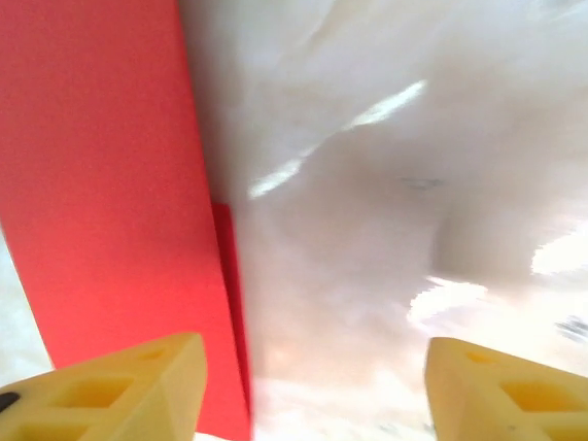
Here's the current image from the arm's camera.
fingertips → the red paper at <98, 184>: 8 cm.
